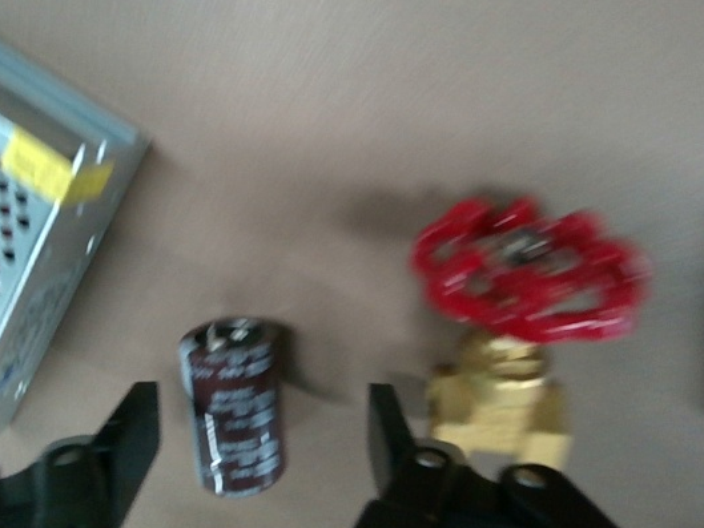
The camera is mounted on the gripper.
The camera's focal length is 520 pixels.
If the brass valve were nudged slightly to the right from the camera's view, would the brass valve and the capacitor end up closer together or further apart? further apart
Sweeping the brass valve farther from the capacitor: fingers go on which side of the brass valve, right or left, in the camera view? left
